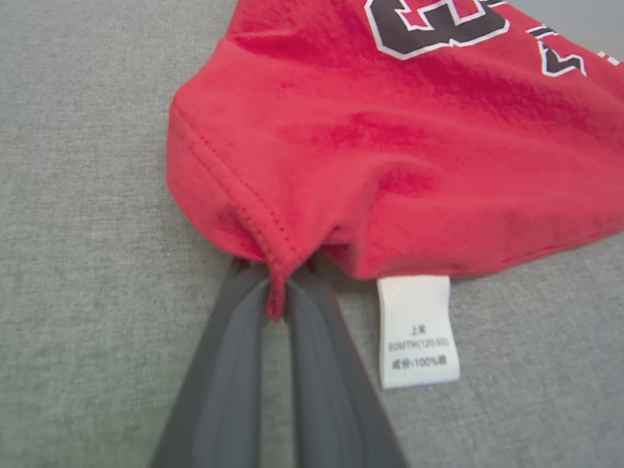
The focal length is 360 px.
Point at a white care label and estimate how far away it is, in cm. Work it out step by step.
Position in the image: (417, 329)
Edges: (410, 276), (421, 385)
Apparent size = √((421 − 410)² + (385 − 276)²) = 110 px
Physical size ≈ 3.2 cm
Depth = focal length × physical size / apparent size = 360 × 3.2 / 110 = 10.5 cm
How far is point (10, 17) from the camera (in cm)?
20.0
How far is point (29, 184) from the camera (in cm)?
12.3
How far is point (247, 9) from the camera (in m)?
0.187
